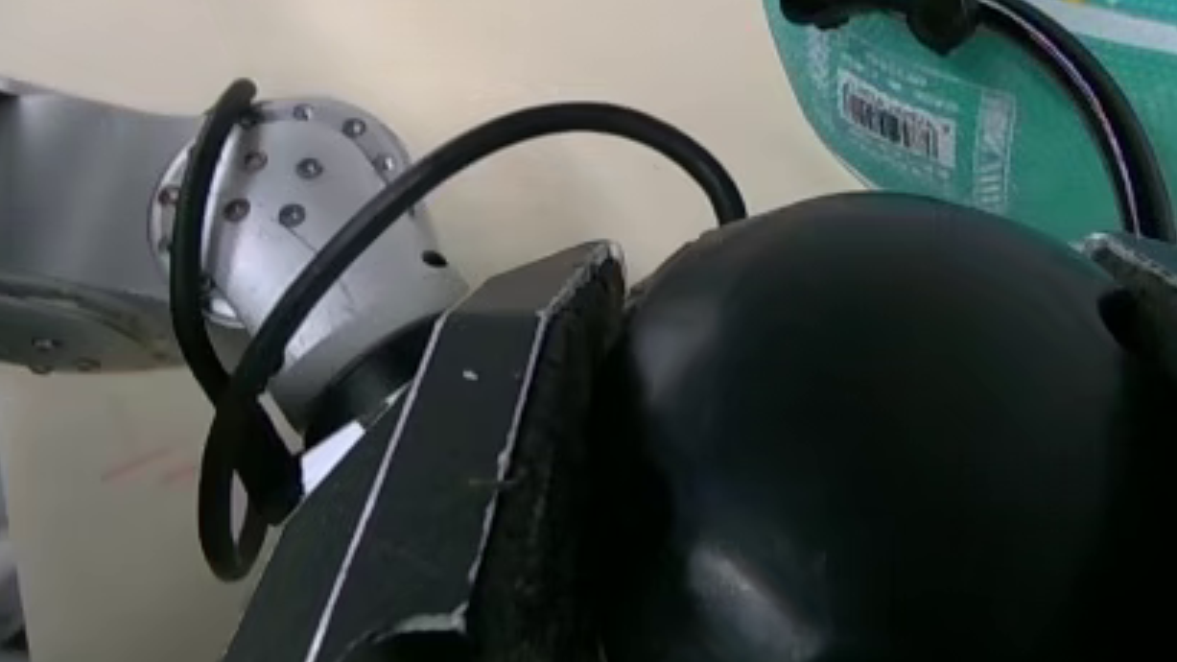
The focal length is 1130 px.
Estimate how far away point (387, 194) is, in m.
0.235
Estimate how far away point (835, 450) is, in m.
0.072
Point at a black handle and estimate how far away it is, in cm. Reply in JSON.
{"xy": [867, 490], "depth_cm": 7.1}
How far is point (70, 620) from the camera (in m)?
0.273
